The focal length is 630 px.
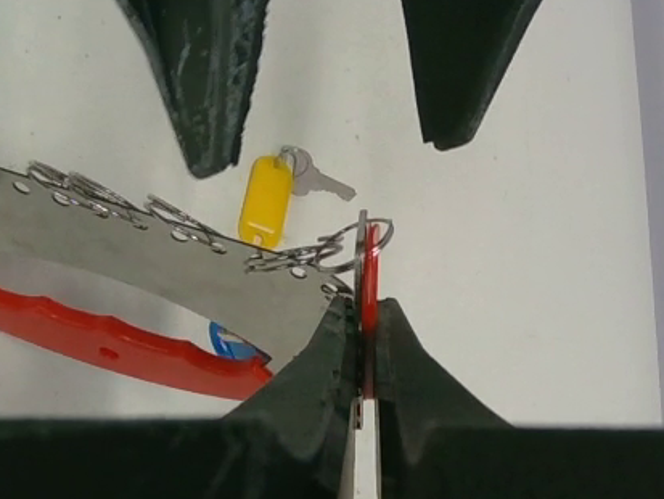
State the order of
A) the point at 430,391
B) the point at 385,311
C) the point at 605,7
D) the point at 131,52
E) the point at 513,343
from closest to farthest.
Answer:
the point at 430,391, the point at 385,311, the point at 131,52, the point at 513,343, the point at 605,7

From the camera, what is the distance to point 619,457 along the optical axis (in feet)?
0.11

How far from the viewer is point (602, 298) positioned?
0.55m

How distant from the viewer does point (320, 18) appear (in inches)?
13.57

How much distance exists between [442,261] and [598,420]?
0.24 meters

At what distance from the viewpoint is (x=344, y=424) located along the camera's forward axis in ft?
0.26

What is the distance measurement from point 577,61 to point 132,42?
450 millimetres

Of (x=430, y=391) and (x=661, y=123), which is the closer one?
(x=430, y=391)

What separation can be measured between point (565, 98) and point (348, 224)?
309 mm

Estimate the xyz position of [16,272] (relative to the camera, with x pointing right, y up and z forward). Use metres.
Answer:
(-0.110, -0.008, 0.225)

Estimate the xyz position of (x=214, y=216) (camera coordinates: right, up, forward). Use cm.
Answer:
(-5.2, 1.5, 28.4)

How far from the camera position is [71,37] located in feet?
0.82

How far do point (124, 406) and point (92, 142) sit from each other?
103 millimetres

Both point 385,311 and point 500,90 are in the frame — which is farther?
point 500,90

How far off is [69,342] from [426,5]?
0.16 m

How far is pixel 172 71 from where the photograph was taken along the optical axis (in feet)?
0.38

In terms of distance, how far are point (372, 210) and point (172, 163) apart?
12.4 centimetres

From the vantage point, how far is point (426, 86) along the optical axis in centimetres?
17.3

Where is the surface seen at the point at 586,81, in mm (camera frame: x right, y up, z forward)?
(245, 162, 583)

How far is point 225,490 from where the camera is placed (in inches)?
1.28

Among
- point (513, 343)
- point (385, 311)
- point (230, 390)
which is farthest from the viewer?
point (513, 343)

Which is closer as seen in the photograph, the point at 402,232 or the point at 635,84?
the point at 402,232

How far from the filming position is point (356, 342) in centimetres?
11.8
